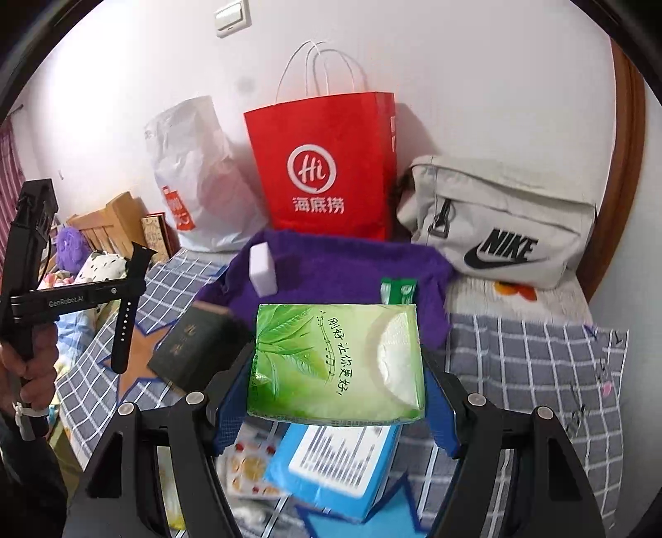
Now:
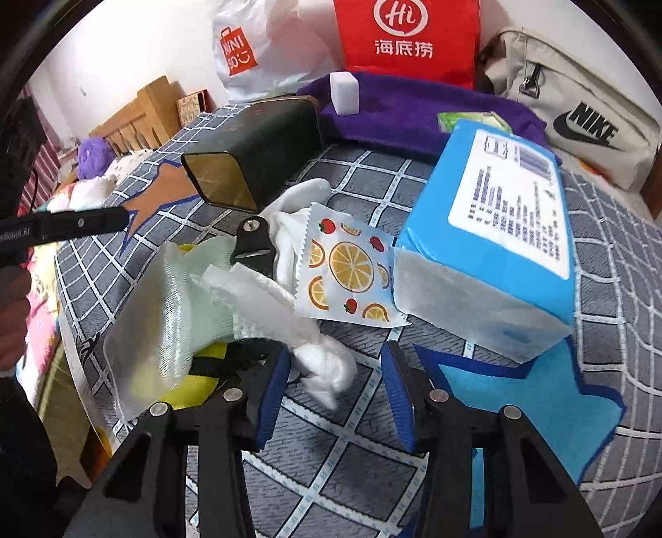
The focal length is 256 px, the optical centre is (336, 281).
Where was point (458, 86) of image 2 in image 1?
[369, 239]
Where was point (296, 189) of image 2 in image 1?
hidden
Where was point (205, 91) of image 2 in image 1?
[164, 213]
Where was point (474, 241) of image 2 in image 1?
[300, 479]
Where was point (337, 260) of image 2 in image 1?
[246, 466]
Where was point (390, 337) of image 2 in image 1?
[281, 500]
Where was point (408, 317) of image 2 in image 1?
hidden
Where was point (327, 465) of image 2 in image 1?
out of view
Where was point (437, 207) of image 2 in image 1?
[285, 457]
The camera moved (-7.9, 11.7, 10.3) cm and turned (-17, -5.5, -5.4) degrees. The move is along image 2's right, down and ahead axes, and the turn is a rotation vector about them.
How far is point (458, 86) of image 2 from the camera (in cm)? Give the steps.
In image 1: (369, 239)
Lens distortion: too large to triangulate
Estimated depth: about 26.8 cm
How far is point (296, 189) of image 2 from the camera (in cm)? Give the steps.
In image 1: hidden, so can't triangulate
Estimated depth: about 17.1 cm
